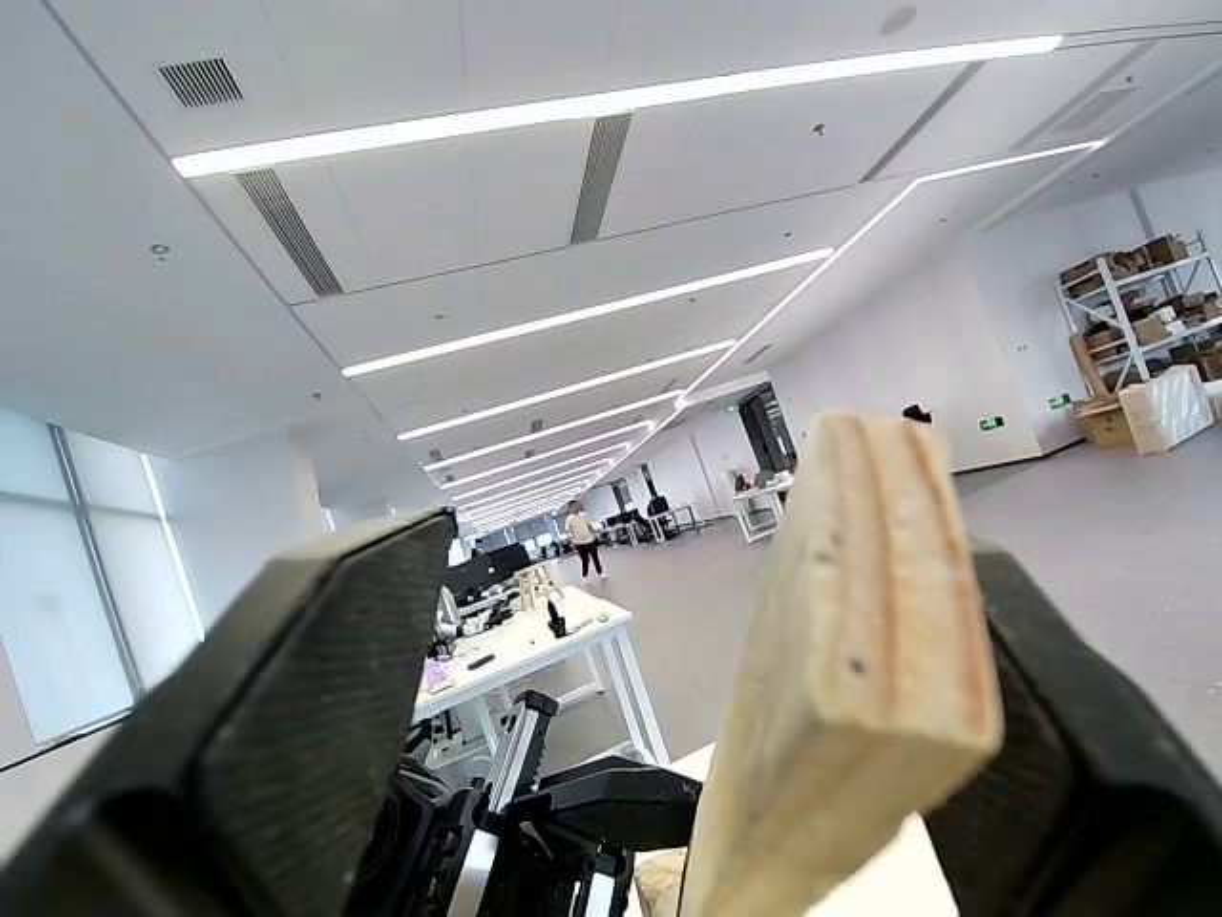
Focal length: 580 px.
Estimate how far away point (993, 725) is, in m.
0.056
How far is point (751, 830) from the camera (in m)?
0.078
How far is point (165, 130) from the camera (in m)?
1.854
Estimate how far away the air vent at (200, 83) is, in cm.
166.6
